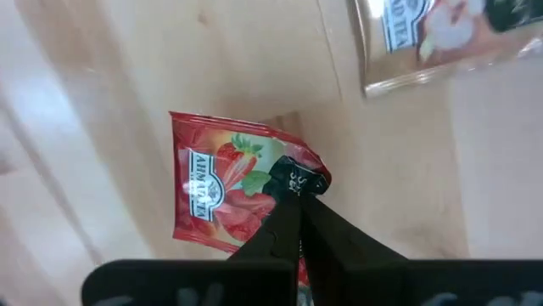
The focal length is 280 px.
camera depth of the red strawberry sachet at (230,191): 0.122 m
depth of the surface at (13,223): 0.183 m
distance from camera to the surface at (41,286): 0.201 m
